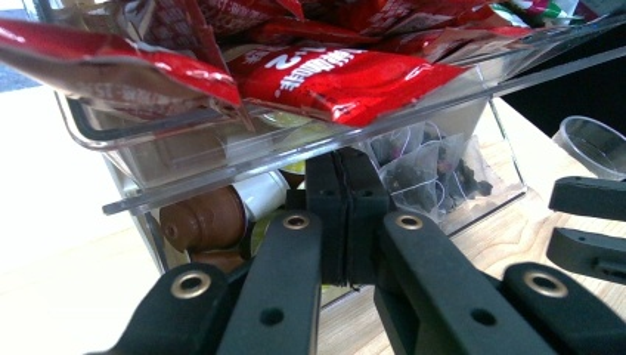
From where this photo was taken, how far away is the spot at (83, 204)? I need it in inches.
Answer:
approximately 10.3 inches
Between the spot at (284, 17) and the spot at (248, 195), what's closest to the camera?
Answer:
the spot at (284, 17)
The spot at (532, 147) or the spot at (613, 178): which one is nearer the camera?
Answer:
the spot at (613, 178)
